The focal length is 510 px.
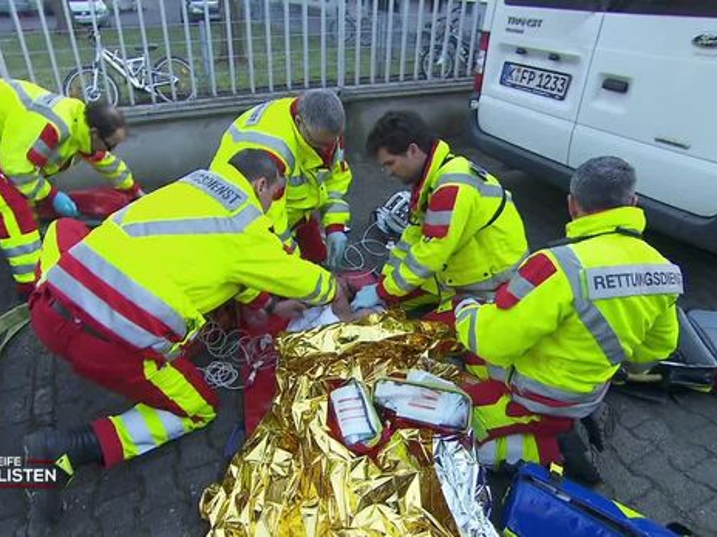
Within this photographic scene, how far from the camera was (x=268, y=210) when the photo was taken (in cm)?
244

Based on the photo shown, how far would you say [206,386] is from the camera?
234cm

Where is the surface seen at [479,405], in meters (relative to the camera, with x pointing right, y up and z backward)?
(0.54, -0.62, -2.35)

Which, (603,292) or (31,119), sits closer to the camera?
(603,292)

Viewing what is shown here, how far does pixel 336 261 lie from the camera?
11.9 feet

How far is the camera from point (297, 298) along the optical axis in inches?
90.7

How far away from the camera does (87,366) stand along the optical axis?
1991 millimetres

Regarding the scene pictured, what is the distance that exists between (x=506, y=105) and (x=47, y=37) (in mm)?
3688

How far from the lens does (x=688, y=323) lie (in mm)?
3025

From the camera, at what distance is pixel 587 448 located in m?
2.33

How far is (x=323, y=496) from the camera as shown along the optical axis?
1853mm

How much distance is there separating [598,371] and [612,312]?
0.96 feet

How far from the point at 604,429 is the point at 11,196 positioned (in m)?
3.60

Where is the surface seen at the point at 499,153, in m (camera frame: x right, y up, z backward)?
(1.13, 0.93, -4.21)

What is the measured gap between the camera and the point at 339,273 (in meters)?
3.63

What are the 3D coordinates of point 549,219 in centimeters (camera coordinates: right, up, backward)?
(166, 43, -462)

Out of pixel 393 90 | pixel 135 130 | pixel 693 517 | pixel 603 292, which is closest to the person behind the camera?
pixel 603 292

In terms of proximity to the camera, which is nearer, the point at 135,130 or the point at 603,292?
the point at 603,292

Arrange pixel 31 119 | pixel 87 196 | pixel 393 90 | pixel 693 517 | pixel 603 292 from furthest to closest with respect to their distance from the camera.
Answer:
pixel 393 90 → pixel 87 196 → pixel 31 119 → pixel 693 517 → pixel 603 292

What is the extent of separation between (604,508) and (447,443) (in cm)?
57

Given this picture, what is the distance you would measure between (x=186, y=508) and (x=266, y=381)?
0.71 m

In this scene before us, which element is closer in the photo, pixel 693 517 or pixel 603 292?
pixel 603 292

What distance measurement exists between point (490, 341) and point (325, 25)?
4.03 metres
